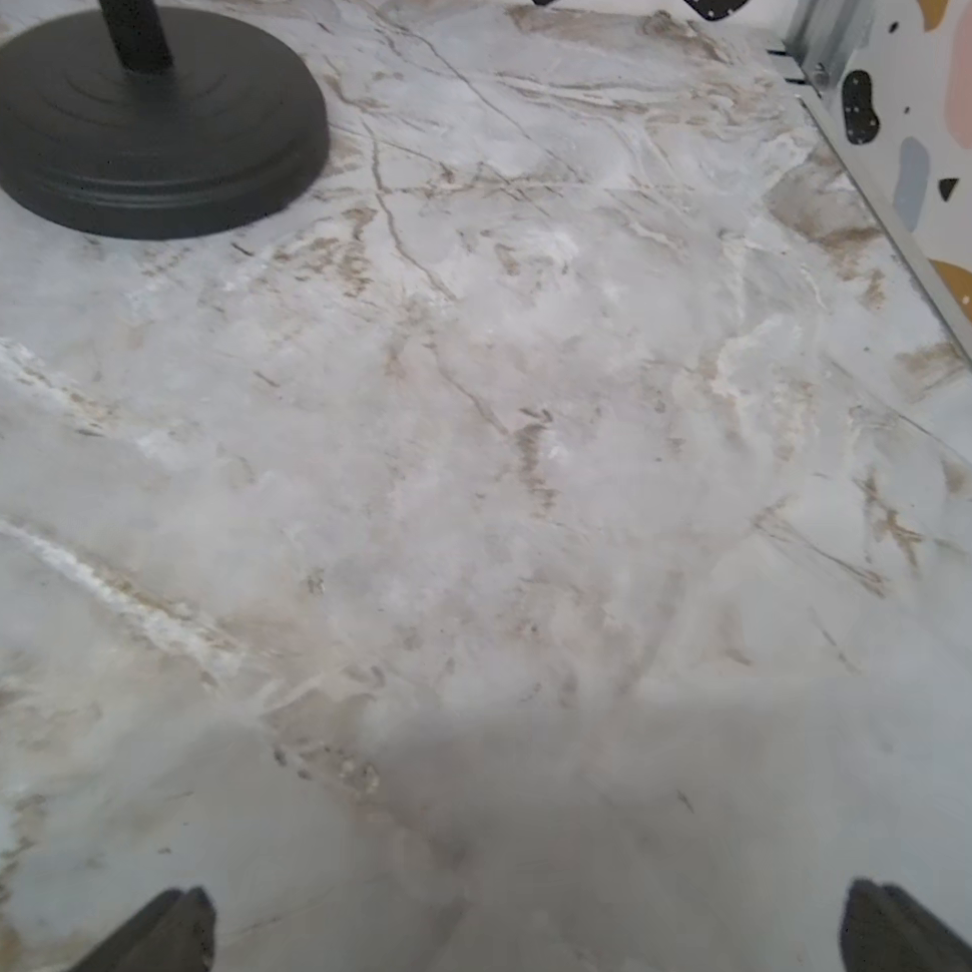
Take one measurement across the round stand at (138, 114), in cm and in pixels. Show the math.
True span ≈ 10.5 cm
Edge pixels: (24, 31), (274, 213)
Apparent span = sqrt((274 - 24)^2 + (213 - 31)^2) = 309 px
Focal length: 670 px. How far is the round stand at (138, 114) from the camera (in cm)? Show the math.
Distance from the camera = focal length * true span / apparent span = 670 * 10.5 / 309 = 22.8 cm
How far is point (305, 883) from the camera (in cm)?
12.8
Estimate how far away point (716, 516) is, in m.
0.19
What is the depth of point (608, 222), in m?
0.25
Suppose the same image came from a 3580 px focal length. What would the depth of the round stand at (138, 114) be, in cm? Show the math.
Distance from the camera = focal length * true span / apparent span = 3580 * 10.5 / 309 = 121.7 cm
